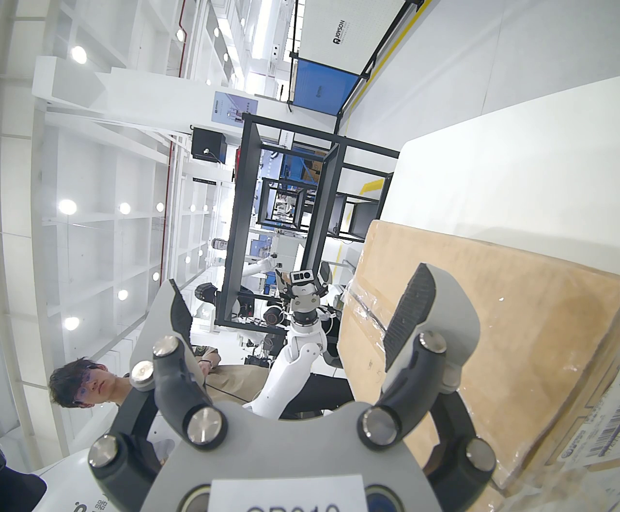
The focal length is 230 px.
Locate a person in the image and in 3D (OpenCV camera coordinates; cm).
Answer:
(93, 382), at (-82.2, 53.1, 82.0)

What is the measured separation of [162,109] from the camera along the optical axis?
306.9cm

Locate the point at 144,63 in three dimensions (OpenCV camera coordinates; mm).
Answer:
(-2823, -3060, 3754)

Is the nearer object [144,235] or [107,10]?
[107,10]

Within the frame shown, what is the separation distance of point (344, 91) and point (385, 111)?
1.55 m

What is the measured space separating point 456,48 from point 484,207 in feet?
5.71

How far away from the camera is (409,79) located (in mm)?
2001

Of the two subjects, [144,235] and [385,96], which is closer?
[385,96]

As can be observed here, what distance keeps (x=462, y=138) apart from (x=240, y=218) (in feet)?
2.36

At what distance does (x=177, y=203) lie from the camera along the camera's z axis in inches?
201.55

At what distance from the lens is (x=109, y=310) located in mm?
4104

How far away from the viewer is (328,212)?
86.8 cm

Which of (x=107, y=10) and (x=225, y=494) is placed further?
(x=107, y=10)

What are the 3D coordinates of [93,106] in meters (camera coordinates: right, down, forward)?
(-2.820, -1.780, 2.839)

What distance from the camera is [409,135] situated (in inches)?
72.41

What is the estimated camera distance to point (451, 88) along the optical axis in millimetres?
1430

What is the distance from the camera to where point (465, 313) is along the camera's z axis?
74 millimetres

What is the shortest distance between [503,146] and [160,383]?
0.48 metres
